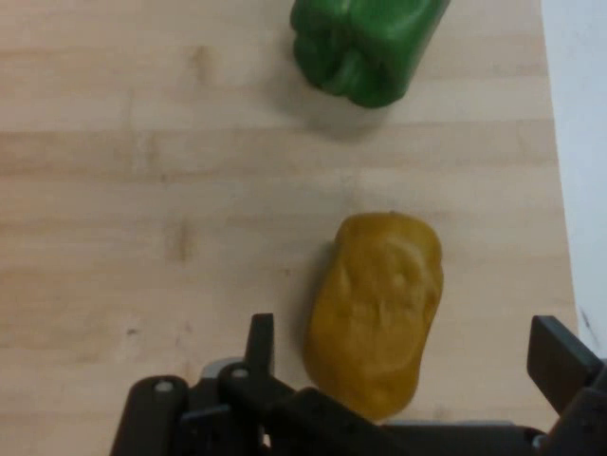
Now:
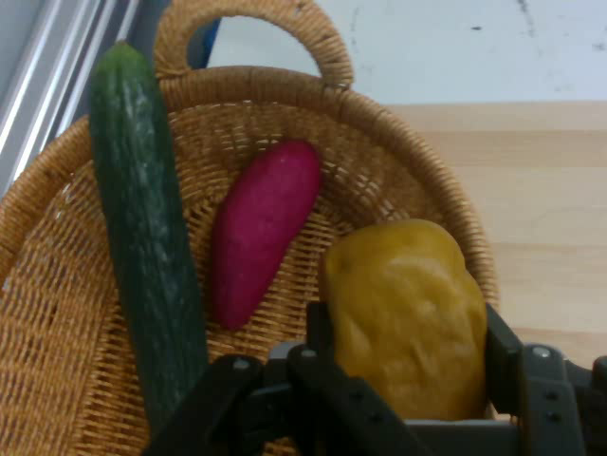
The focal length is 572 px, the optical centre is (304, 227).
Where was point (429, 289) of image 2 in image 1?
moved
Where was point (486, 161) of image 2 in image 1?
out of view
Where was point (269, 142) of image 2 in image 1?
out of view
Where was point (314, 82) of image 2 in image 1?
out of view
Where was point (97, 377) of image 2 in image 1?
out of view
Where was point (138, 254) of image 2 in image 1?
out of view
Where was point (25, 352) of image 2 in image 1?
out of view
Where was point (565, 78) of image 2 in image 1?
out of view
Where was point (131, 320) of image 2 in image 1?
out of view
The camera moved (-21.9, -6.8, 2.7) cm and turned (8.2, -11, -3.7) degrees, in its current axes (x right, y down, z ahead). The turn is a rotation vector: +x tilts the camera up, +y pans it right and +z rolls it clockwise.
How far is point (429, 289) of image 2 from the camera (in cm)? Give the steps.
Match in image 1: it moved, so can't triangulate
Estimated depth ~ 15.5 cm
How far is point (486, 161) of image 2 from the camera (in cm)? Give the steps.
Match in image 1: out of view, so can't triangulate
Estimated depth ~ 34.9 cm
